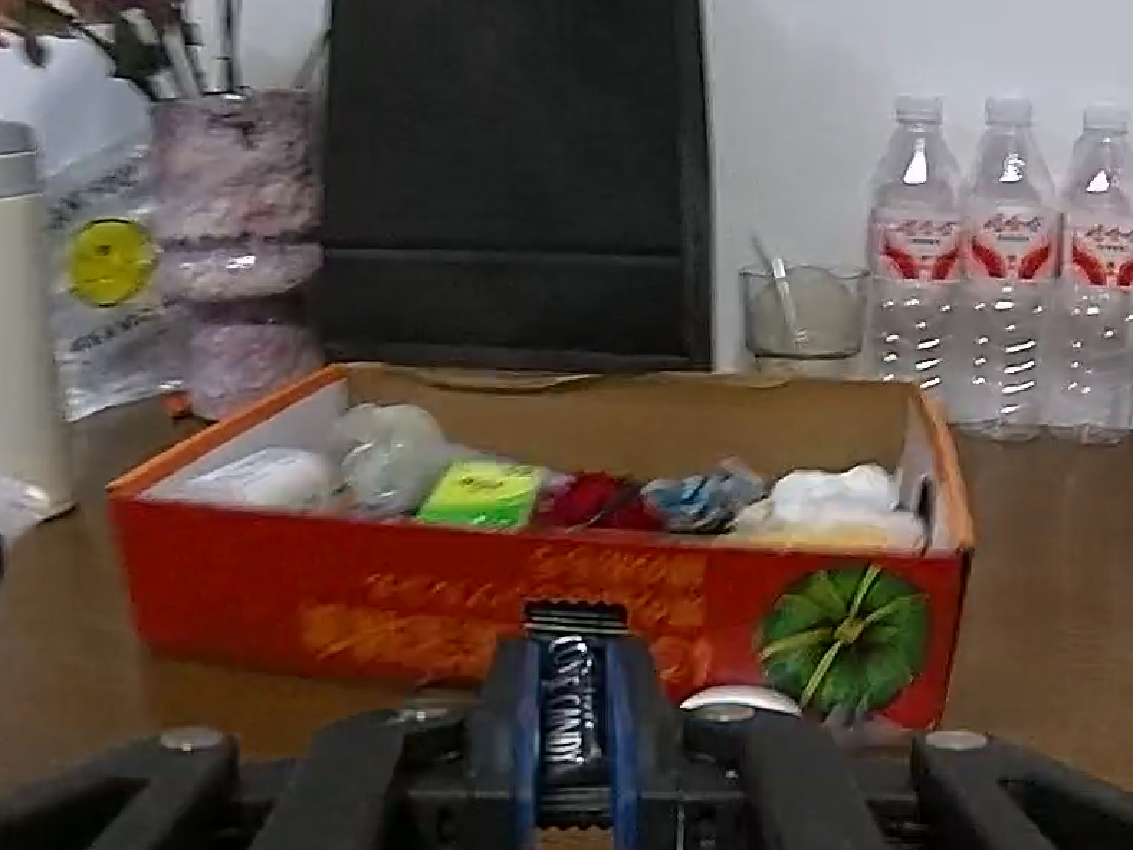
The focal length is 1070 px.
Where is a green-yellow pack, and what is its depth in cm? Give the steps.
Pixel: (479, 492)
Edge pixels: (433, 487), (535, 501)
Apparent span = √((535 - 433)² + (501 - 487)²) = 103 px
Physical span ≈ 5.2 cm
Distance from the camera = focal length · physical span / apparent span = 1070 · 5.2 / 103 = 54.0 cm
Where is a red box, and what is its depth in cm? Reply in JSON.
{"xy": [420, 609], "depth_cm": 37.8}
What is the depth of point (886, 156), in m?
0.694
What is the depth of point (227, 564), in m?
0.393
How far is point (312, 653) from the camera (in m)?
0.397
